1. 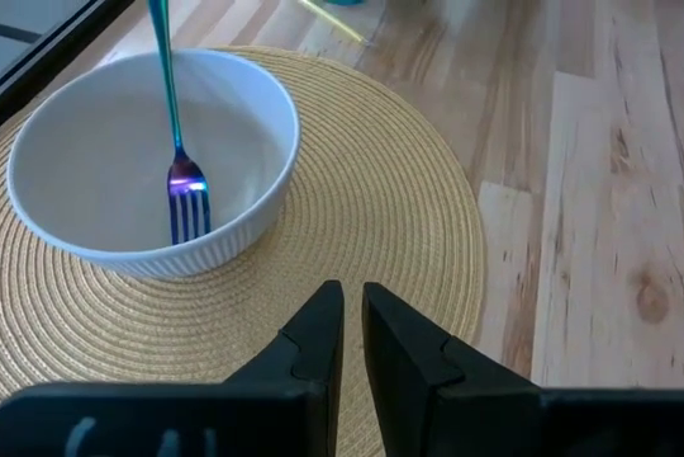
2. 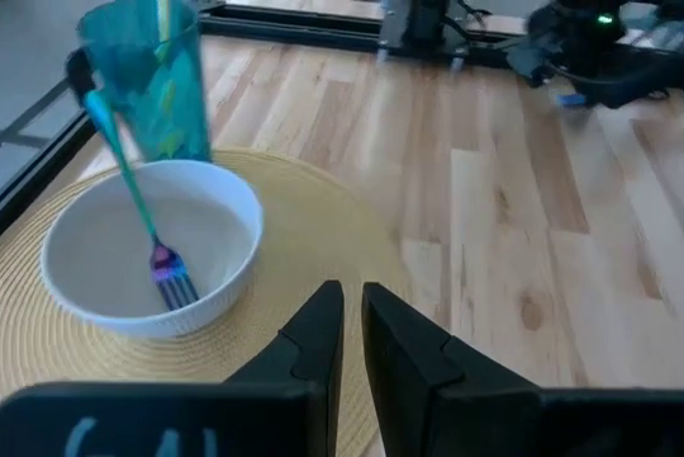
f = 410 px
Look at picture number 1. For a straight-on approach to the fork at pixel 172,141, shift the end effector 11.0 cm left and 1.9 cm up.
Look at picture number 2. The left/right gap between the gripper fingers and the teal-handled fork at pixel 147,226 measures 15.2 cm left.
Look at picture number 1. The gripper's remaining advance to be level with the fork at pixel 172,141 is 18.1 cm.
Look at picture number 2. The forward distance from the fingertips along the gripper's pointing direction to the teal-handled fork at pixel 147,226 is 21.7 cm.
